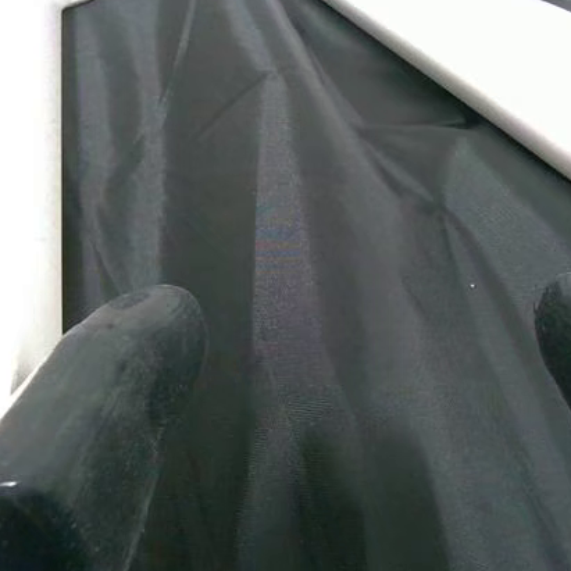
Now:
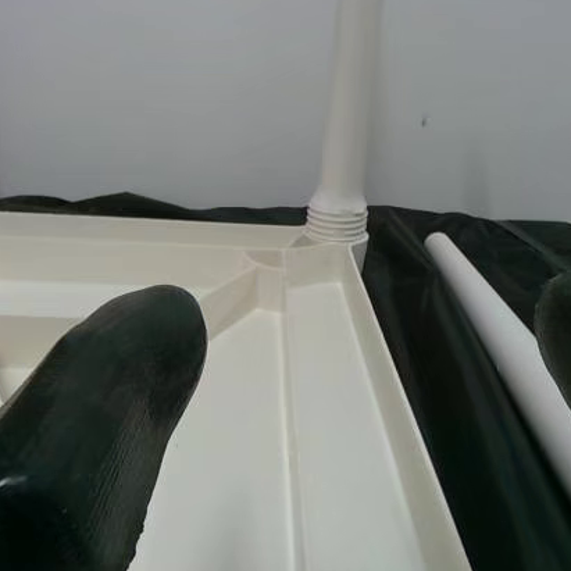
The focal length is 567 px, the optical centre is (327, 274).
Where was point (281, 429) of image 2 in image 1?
out of view
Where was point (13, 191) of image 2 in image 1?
out of view
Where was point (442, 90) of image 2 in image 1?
out of view
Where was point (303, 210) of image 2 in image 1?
out of view
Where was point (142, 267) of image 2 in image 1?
out of view
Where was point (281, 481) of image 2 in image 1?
out of view
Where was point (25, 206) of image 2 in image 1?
out of view
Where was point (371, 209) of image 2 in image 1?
out of view
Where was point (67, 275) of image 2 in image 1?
out of view
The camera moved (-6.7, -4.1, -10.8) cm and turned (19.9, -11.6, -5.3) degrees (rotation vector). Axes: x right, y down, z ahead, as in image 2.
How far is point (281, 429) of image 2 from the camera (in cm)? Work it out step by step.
Match in image 1: out of view, so can't triangulate
Depth by eye ~ 26.0 cm
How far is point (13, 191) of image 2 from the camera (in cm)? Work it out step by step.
Match in image 1: out of view, so can't triangulate
Depth by eye ~ 53.1 cm
